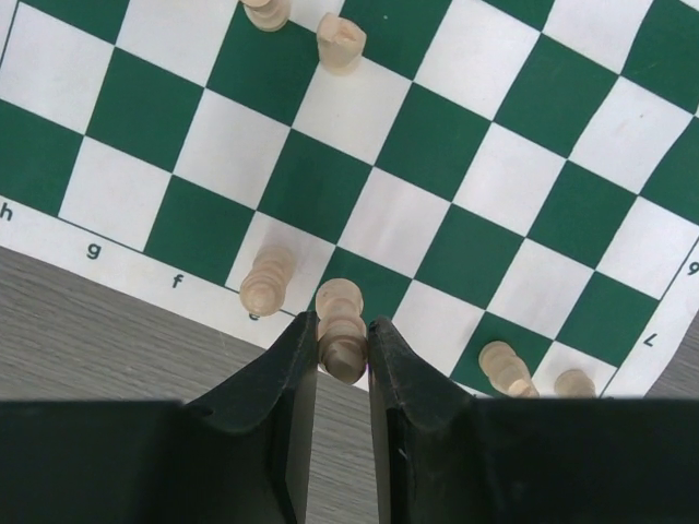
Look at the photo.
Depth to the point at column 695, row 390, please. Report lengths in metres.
about 0.230 metres
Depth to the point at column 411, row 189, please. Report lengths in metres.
about 0.200 metres
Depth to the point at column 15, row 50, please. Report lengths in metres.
about 0.181 metres
